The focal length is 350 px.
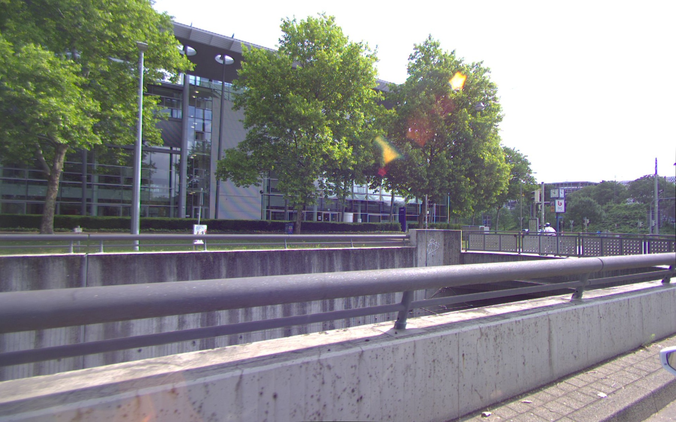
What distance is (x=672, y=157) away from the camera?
35795 mm

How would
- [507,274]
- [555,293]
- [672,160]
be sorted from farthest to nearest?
[672,160] → [555,293] → [507,274]

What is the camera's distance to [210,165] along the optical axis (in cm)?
4416

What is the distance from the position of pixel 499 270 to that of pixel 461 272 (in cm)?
183

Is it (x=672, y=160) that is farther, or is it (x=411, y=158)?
(x=672, y=160)

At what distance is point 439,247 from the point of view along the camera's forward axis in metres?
13.1

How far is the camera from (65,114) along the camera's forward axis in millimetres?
13869

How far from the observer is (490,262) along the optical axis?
13390mm

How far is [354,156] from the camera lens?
2201cm

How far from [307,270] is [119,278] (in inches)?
186

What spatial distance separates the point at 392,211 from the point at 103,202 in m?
38.9

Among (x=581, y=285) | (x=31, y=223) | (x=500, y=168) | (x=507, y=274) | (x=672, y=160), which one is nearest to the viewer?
(x=581, y=285)

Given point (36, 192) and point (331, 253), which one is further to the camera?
point (36, 192)

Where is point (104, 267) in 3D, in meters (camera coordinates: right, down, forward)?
(-5.32, 1.18, 7.79)

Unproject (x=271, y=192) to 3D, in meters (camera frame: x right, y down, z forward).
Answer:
(-9.62, -2.76, 48.22)

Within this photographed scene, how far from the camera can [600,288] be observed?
9659 mm

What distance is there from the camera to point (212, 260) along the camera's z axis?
8946 mm

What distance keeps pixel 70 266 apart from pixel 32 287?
73 centimetres

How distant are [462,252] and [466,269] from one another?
4.29 ft

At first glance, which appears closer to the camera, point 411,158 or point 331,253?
point 331,253

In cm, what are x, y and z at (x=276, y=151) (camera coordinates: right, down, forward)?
(-441, -418, 2405)

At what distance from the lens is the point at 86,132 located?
13625 mm

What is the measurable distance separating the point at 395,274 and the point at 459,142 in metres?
20.3
